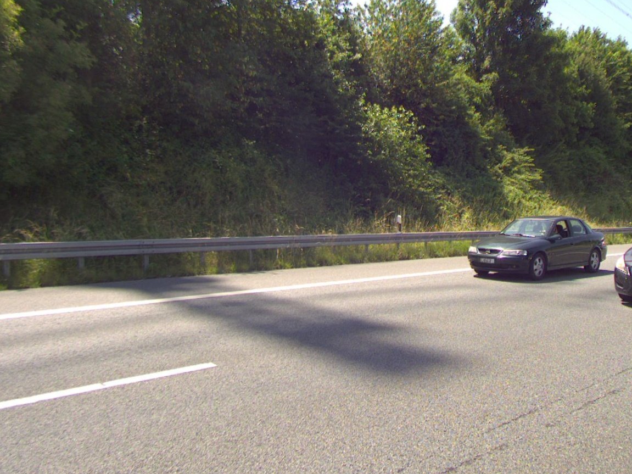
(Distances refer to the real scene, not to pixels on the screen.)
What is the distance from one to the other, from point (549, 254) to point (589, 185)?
29.9 meters

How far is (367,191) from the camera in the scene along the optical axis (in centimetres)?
2142

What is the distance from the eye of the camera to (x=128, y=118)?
65.0 feet

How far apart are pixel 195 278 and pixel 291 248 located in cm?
358

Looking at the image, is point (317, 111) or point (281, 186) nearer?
point (281, 186)

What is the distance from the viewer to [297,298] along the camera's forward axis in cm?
929

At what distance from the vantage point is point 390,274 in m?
12.5

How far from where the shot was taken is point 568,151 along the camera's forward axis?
123 feet

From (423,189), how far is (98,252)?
51.0 ft

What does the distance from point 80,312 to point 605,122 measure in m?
43.9

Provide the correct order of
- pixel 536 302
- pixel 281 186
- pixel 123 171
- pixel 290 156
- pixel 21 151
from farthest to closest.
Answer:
1. pixel 290 156
2. pixel 281 186
3. pixel 123 171
4. pixel 21 151
5. pixel 536 302

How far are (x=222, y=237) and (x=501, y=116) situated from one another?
23.2 meters

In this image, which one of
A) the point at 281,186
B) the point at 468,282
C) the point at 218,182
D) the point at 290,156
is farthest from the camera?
the point at 290,156

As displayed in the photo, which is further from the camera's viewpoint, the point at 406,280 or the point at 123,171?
the point at 123,171

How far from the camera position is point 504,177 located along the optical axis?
30.0 meters

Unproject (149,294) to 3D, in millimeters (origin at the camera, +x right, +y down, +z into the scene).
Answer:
(-2870, 947, 9815)

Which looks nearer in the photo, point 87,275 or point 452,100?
point 87,275

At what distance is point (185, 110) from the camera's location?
20.1 metres

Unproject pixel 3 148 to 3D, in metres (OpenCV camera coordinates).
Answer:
(-7.54, -2.09, 13.85)

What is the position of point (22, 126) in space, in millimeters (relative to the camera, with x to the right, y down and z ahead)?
(-7354, -2684, 14298)

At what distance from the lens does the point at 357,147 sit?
71.9 feet

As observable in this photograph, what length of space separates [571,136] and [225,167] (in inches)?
1171

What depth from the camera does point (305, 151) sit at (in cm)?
2427
